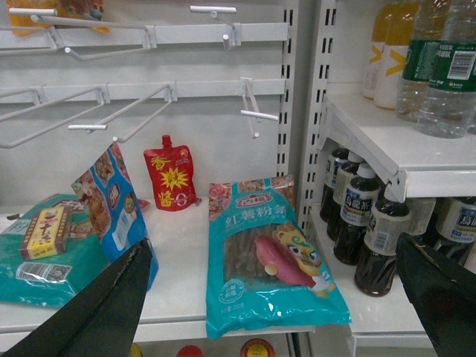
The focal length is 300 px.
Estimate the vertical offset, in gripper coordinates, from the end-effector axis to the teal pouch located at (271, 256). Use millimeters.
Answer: The gripper should go 274mm down.
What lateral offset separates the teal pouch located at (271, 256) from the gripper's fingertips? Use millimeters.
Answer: Estimate: 38mm to the right.
